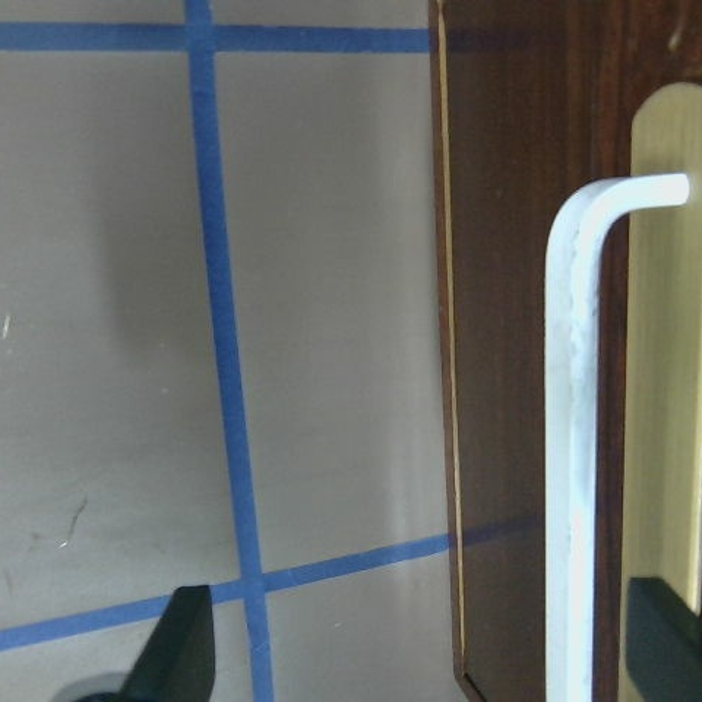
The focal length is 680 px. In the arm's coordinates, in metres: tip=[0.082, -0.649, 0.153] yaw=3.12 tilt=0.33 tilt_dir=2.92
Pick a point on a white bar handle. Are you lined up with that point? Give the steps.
White bar handle: pixel (568, 440)
Going straight down, the gripper lands at: (280, 424)
Offset right in the image: about 0.046 m
Offset up in the image: about 0.031 m (measured in the arm's xy plane; from this camera angle, the point appears below the landing spot)
Image right, in the arm's axes = (cos(yaw), sin(yaw)) = (cos(3.12), sin(3.12)) = (-1.000, 0.022)
Image up, in the arm's axes = (-sin(yaw), cos(yaw)) = (-0.022, -1.000)
Move = offset right * image right + offset up * image up = 0.046 * (-1.000, 0.022) + 0.031 * (-0.022, -1.000) = (-0.047, -0.030) m
Goal = tip + move = (0.082, -0.649) + (-0.047, -0.030) = (0.035, -0.679) m
Length of the move = sqrt((-0.047)^2 + (-0.030)^2) = 0.056 m
Lined up (within 0.02 m)? 0.056 >= 0.02, so no
